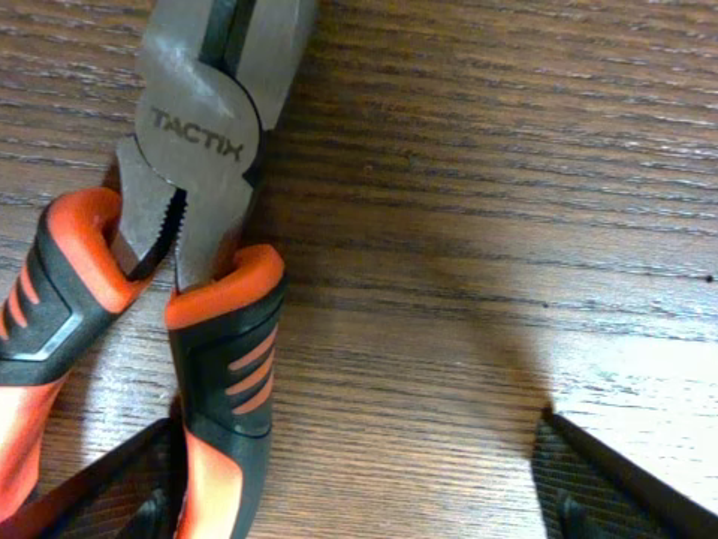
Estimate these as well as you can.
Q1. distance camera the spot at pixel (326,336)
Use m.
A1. Around 0.088m.

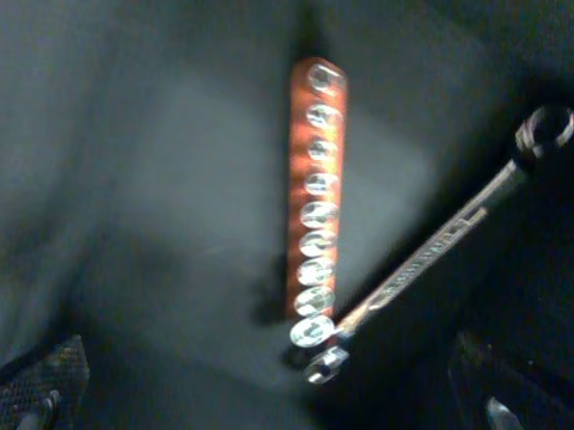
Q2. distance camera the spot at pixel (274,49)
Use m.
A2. Around 0.148m.

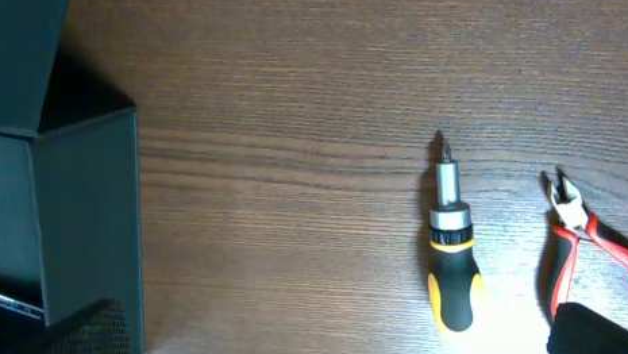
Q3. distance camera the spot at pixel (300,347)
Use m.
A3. Around 0.300m.

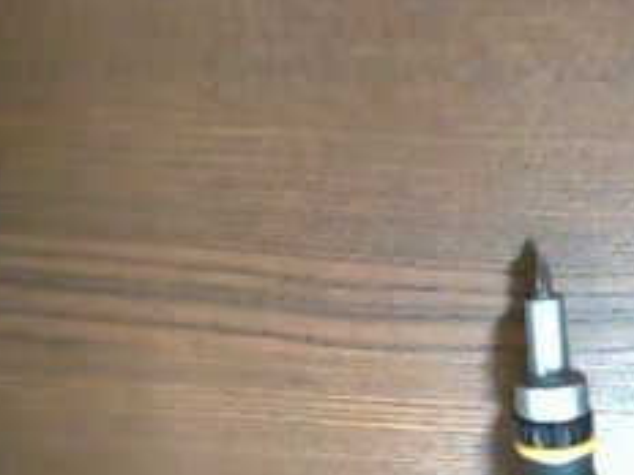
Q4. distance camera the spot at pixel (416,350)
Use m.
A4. Around 0.284m.

